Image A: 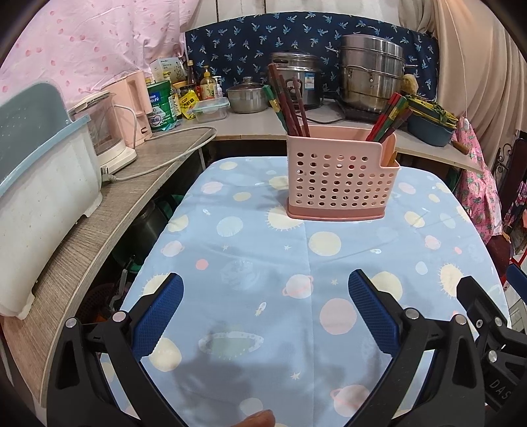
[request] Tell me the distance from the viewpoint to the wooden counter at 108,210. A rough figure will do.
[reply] Approx. 30 cm.
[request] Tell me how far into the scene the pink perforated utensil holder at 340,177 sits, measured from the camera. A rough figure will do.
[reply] Approx. 28 cm.
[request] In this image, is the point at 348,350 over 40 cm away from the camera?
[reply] No.
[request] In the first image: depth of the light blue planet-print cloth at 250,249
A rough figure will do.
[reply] Approx. 30 cm.
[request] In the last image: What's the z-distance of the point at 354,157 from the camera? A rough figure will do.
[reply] Approx. 26 cm.
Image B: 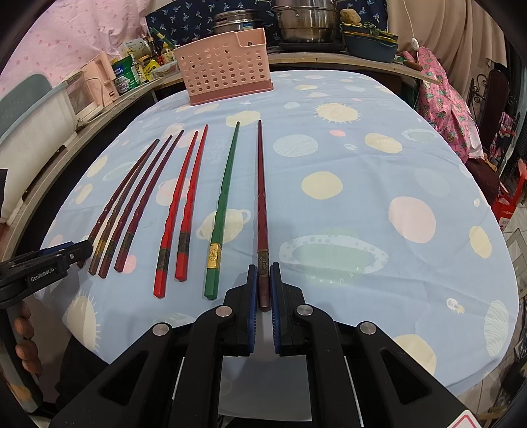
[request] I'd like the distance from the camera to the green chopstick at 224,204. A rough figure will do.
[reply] Approx. 17 cm.
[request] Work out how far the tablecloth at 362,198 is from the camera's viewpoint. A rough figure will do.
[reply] Approx. 15 cm.
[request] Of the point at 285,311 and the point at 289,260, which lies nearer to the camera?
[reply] The point at 285,311.
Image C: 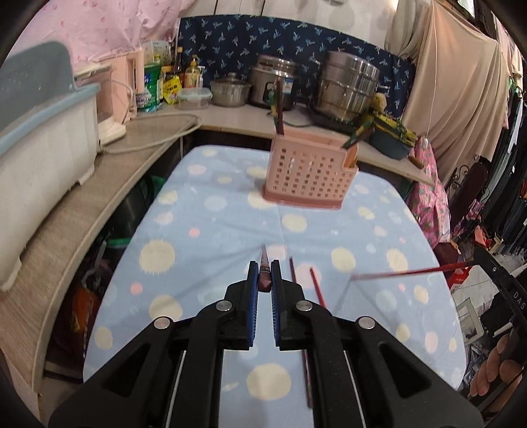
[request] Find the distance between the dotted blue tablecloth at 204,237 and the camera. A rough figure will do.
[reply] Approx. 33 cm.
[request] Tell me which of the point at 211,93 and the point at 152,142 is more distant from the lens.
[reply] The point at 211,93.
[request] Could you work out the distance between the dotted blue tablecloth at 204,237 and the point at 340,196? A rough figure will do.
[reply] Approx. 30 cm.
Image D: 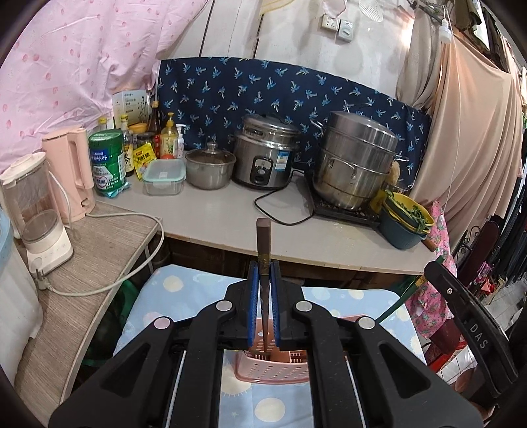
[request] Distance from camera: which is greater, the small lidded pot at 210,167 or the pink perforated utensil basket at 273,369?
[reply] The small lidded pot.
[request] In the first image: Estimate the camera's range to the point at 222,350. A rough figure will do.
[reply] Approx. 19 cm.
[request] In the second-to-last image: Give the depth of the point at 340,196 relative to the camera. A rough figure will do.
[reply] Approx. 43 cm.
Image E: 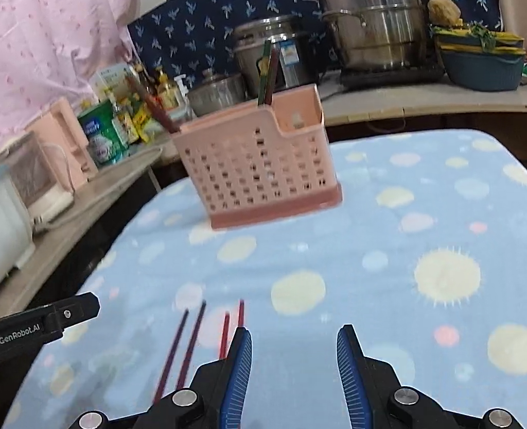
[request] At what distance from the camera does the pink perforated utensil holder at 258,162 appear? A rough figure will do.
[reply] Approx. 38 cm.
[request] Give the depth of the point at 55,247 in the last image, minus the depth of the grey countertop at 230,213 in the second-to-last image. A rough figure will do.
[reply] -14 cm.
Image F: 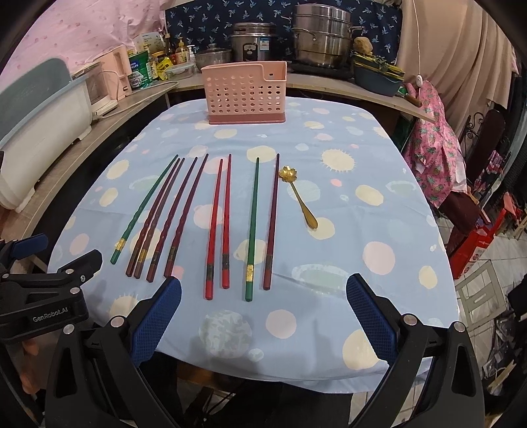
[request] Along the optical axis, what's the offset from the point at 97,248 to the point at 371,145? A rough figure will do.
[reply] Approx. 15 cm.
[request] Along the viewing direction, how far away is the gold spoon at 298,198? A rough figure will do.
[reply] Approx. 28 cm.
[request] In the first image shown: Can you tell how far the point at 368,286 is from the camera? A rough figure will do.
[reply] Approx. 9 cm.
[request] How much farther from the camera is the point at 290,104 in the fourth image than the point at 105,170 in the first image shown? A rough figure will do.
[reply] 46 cm.
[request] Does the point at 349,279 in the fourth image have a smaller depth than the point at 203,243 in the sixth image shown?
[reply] No.
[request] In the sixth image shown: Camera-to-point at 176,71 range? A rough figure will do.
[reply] Approx. 68 cm.
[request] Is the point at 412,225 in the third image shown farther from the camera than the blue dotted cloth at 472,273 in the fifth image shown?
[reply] Yes.
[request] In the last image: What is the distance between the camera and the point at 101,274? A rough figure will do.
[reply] Approx. 21 cm.
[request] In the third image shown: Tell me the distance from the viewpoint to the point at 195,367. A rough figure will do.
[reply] Approx. 4 cm.
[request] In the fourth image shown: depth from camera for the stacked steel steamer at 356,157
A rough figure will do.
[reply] Approx. 58 cm.
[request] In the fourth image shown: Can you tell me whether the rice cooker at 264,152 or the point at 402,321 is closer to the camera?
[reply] The point at 402,321.
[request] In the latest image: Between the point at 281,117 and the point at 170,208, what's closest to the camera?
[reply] The point at 170,208.
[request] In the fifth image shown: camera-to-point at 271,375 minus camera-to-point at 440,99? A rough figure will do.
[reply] Approx. -36 cm.
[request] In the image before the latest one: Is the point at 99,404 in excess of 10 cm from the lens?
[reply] Yes.
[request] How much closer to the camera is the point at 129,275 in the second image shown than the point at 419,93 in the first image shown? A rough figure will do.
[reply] 54 cm.
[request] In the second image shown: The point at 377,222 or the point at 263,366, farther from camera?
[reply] The point at 377,222.
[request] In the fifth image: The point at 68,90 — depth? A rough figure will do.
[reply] Approx. 91 cm.
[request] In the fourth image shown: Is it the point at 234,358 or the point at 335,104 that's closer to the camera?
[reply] The point at 234,358.
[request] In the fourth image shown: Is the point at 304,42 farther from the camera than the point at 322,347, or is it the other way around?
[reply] The point at 304,42.
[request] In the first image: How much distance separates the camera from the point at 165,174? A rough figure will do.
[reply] Approx. 38 cm.
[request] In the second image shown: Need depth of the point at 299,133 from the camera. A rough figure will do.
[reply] Approx. 22 cm.
